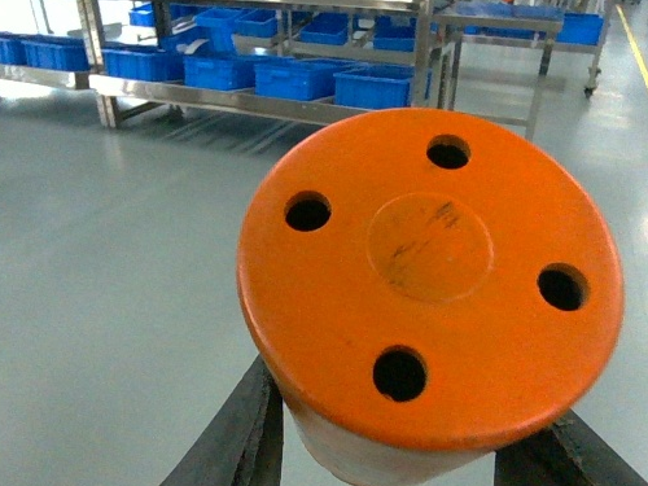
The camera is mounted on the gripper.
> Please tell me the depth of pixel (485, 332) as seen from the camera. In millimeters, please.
61 millimeters.
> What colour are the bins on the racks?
The bins on the racks are blue.
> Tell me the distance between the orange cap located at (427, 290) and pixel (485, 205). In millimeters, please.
13 millimeters.
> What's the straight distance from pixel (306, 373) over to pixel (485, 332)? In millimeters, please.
21 millimeters.
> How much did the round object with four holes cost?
Can't tell from the photo.
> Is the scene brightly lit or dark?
The scene is brightly lit.
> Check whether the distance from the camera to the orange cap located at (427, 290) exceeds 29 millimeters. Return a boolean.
True
